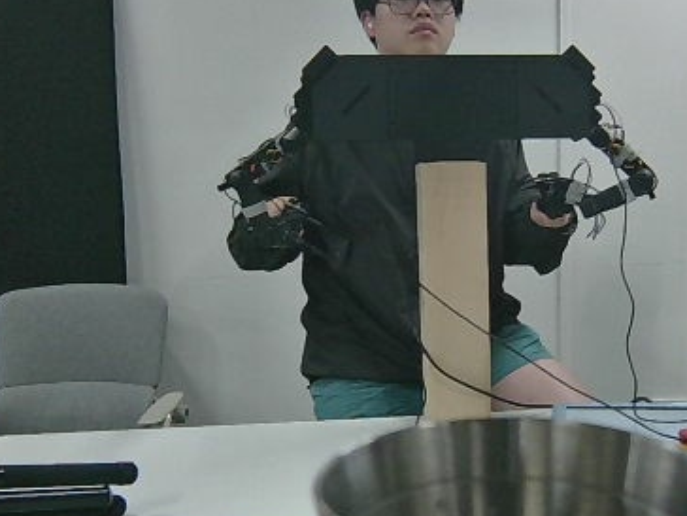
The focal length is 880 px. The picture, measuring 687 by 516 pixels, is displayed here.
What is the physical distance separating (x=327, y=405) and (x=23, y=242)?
1141mm

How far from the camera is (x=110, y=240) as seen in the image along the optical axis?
2413 millimetres

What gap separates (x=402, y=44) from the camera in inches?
62.80

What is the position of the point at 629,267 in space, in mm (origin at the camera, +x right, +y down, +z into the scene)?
(874, 28, 2621)

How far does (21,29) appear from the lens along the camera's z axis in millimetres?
2359

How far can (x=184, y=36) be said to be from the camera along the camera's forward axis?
2.470 m

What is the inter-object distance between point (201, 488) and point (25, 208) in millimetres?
1506

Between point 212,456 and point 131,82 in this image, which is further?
point 131,82

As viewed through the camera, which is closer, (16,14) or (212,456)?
(212,456)

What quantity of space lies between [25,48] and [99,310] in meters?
0.702

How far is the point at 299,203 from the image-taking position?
5.415ft

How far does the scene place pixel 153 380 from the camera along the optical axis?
2.258 m

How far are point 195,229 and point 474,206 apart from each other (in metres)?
1.383

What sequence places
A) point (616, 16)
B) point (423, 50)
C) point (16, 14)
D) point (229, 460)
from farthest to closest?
1. point (616, 16)
2. point (16, 14)
3. point (423, 50)
4. point (229, 460)

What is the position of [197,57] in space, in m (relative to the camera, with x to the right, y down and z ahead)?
(-0.395, -0.545, 2.475)

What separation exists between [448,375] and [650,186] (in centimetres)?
42.3

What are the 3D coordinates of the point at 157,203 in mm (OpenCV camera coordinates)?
(-510, -150, 2504)

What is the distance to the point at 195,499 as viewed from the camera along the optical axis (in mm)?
1046

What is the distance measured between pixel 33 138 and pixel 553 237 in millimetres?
1449

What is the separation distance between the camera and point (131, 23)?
246.1 centimetres

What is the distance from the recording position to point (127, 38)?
2463 millimetres

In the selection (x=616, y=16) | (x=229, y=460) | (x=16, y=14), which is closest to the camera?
(x=229, y=460)

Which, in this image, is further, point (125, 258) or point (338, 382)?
point (125, 258)
